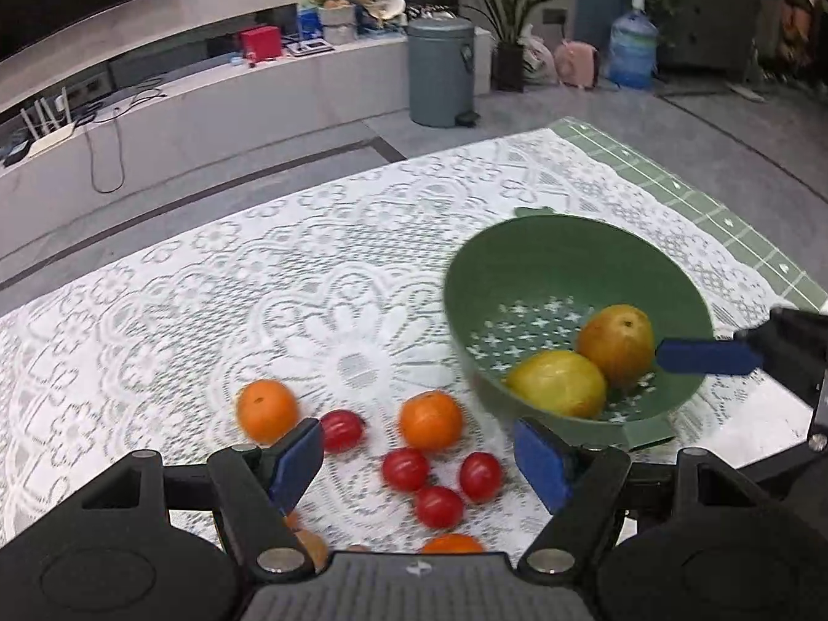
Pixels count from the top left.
Someone mistakenly called the bigger of these two the smaller one. Which did they call smaller, the grey bin near (440, 46) or the orange near (430, 418)?
the grey bin
Should the robot plan a wider path for the orange near (430, 418) than for the grey bin near (440, 46)?
no
